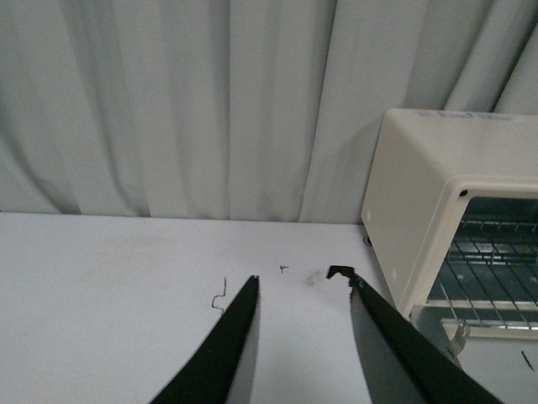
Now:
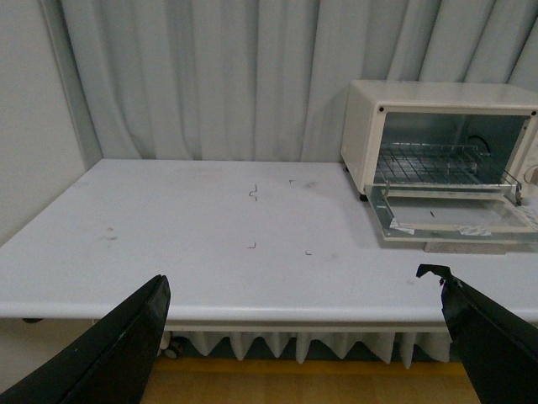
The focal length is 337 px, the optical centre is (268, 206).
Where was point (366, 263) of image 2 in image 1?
hidden
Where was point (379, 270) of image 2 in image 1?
hidden
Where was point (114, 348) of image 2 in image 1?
on the gripper
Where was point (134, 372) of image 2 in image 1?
on the gripper
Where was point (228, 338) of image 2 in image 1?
hidden
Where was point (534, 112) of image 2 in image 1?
out of view
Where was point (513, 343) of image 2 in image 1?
on the gripper
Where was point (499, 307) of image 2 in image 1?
on the gripper
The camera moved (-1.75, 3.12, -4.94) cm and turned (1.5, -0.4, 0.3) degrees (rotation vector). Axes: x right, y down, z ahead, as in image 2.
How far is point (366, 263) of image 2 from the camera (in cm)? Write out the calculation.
Match in image 1: hidden, so can't triangulate
Estimated depth ≈ 49.2 cm
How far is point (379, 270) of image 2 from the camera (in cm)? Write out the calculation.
Match in image 1: hidden, so can't triangulate
Estimated depth ≈ 48.0 cm
